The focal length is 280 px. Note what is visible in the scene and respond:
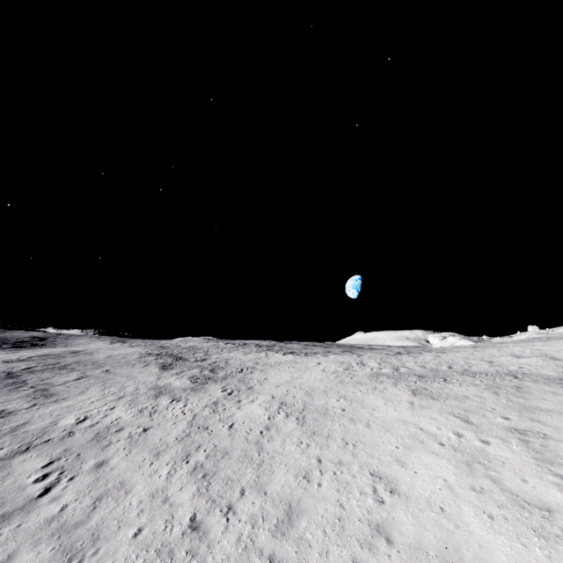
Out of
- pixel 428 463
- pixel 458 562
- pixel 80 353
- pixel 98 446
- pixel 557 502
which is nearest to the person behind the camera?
pixel 458 562

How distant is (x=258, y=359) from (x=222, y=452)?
26.9m

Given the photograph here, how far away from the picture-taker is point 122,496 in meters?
9.77

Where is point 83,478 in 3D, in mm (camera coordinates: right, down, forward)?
(-7757, 7688, 11008)

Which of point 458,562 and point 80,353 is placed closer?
point 458,562

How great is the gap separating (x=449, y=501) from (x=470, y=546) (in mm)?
1426

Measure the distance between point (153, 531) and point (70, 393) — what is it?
760 inches

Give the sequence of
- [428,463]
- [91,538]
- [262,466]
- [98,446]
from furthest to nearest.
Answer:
[98,446]
[262,466]
[428,463]
[91,538]

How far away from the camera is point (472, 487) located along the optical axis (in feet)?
26.7

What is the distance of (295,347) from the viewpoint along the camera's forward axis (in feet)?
231

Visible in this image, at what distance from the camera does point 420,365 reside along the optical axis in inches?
910

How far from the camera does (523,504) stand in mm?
7273

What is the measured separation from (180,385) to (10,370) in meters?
21.7

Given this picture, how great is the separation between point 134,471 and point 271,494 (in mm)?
5993

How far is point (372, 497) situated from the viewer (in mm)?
8406

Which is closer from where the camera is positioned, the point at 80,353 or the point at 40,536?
the point at 40,536

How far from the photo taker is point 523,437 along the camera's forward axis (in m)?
10.0

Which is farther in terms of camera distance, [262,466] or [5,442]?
[5,442]

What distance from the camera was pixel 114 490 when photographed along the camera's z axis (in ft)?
33.2

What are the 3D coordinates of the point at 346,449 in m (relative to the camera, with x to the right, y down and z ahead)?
(2.56, 6.68, 11.16)

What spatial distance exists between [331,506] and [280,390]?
1235 cm

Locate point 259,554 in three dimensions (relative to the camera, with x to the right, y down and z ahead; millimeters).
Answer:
(-560, 6815, 7023)

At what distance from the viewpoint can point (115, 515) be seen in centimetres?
893
